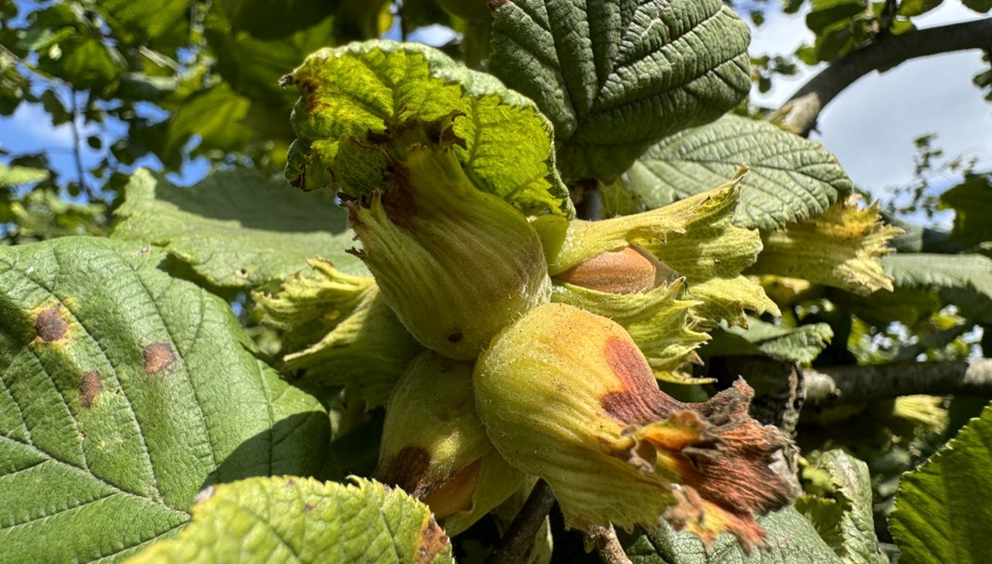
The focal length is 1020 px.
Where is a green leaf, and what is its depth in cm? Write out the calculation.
Location: (410, 118)
Edge pixels: (284, 80), (552, 152)
Size in the image = √((552 − 284)² + (152 − 80)²) = 278 px
Physical size ≈ 3.7 cm
Distance from the camera = focal length × physical size / size in the image = 1020 × 3.7 / 278 = 13.6 cm
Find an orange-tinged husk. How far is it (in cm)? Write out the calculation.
Location: (625, 432)
Edge pixels: (479, 357), (779, 506)
Size in the image = √((779 − 479)² + (506 − 357)²) = 335 px
Physical size ≈ 4.1 cm
Distance from the camera = focal length × physical size / size in the image = 1020 × 4.1 / 335 = 12.5 cm
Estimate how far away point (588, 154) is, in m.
0.180
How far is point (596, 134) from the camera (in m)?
0.175
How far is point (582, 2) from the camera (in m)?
0.164
